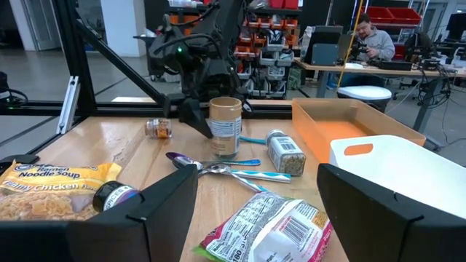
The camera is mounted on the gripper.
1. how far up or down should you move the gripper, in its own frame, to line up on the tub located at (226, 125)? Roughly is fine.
Down: 8 cm
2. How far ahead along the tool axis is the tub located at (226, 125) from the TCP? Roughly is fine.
30 cm
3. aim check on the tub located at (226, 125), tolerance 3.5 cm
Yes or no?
No
